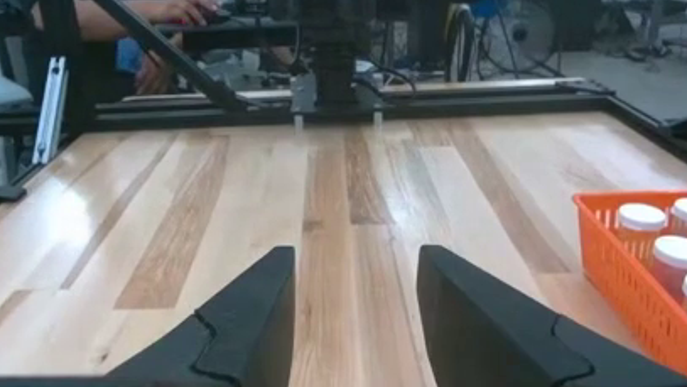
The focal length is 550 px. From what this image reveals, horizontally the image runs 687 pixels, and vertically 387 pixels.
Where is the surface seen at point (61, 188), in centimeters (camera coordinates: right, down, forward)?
(-31.1, -0.5, 58.2)

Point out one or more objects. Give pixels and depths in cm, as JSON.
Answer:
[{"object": "table", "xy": [254, 220], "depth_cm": 50.5}]

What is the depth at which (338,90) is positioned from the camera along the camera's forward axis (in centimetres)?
74.3

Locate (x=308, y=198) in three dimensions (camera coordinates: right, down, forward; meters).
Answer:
(-0.036, 0.005, 0.547)

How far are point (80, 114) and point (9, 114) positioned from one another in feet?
0.383

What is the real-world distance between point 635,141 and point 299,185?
40.2 centimetres

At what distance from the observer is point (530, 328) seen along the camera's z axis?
7.2cm

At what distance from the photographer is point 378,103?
0.752 m

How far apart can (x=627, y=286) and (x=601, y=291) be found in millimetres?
41

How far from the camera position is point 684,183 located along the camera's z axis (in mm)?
554

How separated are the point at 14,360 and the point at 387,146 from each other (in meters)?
0.453

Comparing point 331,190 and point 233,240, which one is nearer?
point 233,240

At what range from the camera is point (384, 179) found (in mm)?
581

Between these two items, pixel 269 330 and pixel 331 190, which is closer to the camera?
pixel 269 330

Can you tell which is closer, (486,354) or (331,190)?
(486,354)

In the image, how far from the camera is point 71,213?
0.526 meters

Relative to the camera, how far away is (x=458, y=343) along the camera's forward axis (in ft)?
0.284

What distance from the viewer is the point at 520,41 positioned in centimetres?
357.6
